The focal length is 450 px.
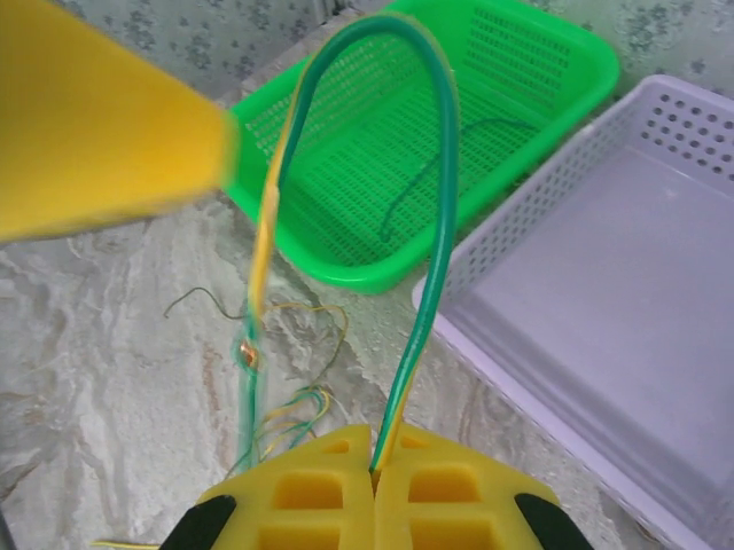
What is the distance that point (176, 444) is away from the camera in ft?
1.297

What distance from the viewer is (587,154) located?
425 mm

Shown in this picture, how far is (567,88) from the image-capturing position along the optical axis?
1.560 ft

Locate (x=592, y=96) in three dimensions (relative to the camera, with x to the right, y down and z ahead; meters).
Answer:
(0.201, -0.160, 0.398)

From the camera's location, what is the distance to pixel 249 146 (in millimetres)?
478

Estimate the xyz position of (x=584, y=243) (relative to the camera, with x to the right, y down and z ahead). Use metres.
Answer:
(0.209, -0.031, 0.432)

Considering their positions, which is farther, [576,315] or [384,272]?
[576,315]

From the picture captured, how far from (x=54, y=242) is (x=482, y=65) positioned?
0.564 metres

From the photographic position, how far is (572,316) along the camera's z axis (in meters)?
0.398

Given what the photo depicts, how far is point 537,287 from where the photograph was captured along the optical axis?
41.7cm

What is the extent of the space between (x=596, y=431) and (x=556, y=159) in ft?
0.749

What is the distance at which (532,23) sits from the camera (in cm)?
47.0

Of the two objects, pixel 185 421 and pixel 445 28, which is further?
pixel 445 28

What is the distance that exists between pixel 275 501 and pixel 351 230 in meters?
0.418

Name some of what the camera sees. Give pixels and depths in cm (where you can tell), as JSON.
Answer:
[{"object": "yellow-green cable", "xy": [444, 195]}, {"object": "green basket", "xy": [538, 57], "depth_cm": 48.4}]

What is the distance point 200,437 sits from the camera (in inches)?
15.56

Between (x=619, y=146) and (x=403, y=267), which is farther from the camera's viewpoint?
(x=619, y=146)

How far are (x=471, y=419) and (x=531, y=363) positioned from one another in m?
0.071
